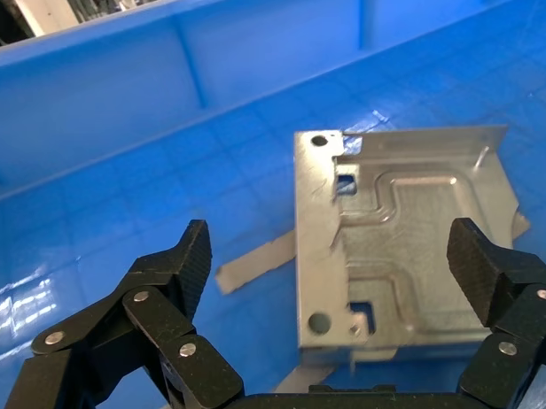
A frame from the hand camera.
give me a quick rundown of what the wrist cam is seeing A silvery stamped metal part with raised ridges and holes sits in a blue plastic bin, with greyish strips lying under or beside it. Two black gripper fingers reach in from the bottom of the view, one on either side.
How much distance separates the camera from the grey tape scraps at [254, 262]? 0.293 metres
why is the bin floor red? The bin floor isn't red, it's blue.
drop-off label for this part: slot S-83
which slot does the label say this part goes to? S-83
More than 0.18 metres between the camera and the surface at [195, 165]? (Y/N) Y
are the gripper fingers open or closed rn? Open
